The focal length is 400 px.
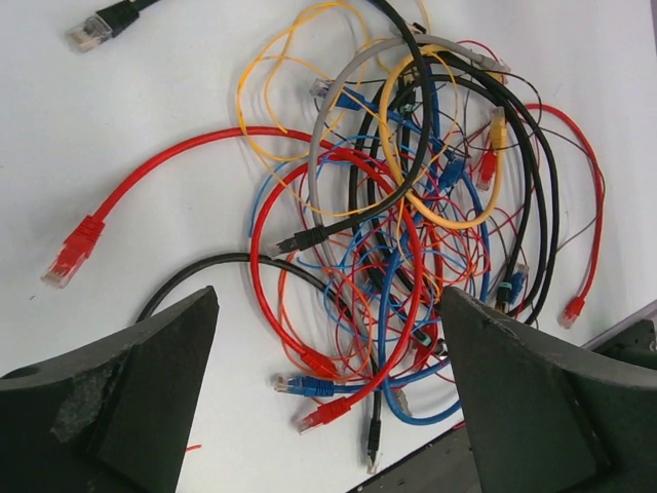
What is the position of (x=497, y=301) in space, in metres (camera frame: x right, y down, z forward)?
(0.163, 0.051, 0.394)

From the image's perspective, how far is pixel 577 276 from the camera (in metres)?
0.474

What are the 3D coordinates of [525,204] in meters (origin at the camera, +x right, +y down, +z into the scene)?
(0.202, -0.047, 0.418)

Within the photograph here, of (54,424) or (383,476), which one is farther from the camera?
(383,476)

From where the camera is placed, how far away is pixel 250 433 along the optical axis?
0.931ft

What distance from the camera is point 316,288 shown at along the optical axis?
0.992 ft

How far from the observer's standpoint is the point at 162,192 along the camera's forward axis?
0.840 ft

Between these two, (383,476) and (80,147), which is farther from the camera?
(383,476)

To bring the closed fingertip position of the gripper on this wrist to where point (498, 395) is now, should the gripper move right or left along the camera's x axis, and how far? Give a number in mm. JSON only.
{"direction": "right", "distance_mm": 43}

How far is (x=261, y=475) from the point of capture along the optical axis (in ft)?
0.944

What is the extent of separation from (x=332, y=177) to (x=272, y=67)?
91mm

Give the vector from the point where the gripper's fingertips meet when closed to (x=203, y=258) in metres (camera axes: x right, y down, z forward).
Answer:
(-0.084, -0.012, 0.119)

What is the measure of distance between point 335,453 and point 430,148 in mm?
265

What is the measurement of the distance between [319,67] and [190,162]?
128 mm

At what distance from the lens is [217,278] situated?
0.894 feet

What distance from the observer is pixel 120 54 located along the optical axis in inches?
9.62

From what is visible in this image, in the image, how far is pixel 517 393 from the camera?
0.089 metres

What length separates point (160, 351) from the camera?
0.100m

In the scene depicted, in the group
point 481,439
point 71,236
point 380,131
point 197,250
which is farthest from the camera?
point 380,131

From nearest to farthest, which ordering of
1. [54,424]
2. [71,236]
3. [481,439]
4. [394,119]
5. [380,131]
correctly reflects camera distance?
[54,424], [481,439], [71,236], [380,131], [394,119]

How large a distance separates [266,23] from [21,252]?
21.9 centimetres

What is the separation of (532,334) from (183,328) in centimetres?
9.4

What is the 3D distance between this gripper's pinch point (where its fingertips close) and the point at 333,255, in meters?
0.154

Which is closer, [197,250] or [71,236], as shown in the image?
[71,236]

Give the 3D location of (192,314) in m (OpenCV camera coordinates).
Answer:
(-0.043, 0.020, 0.124)

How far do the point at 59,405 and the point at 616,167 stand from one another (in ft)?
2.060

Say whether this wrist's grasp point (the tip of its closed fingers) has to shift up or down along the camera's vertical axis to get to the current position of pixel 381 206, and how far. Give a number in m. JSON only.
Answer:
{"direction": "up", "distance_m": 0.047}
